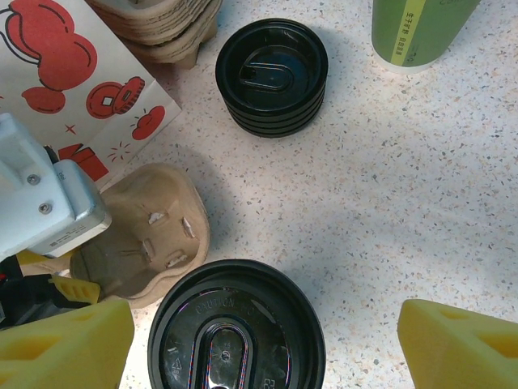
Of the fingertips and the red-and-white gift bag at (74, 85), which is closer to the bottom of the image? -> the fingertips
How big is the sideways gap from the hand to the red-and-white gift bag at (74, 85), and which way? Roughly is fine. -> left: 136mm
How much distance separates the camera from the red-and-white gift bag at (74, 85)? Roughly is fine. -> approx. 226mm
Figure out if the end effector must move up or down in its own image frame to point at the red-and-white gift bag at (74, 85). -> up
